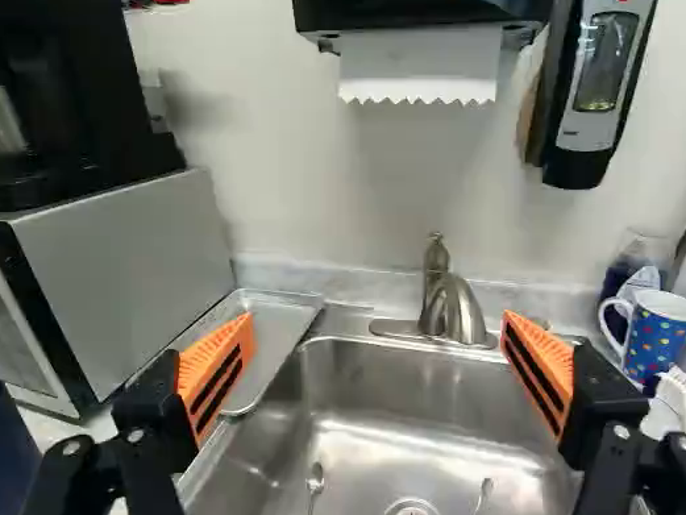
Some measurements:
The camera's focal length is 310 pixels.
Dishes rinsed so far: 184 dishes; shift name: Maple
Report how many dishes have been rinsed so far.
So far, 184 dishes have been rinsed.
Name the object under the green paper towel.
The paper towel is white, not green.
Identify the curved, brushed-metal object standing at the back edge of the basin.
A faucet
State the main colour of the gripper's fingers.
Orange
i need the depth for the metal tray at 287,332
Looks like 68.3 centimeters.
What distance separates the spot at pixel 138,231 from the camera?
Approximately 54.4 centimeters.
In this photo, does the spot at pixel 119,116 lie less than 80 centimeters from the point the shot was taken from?
yes
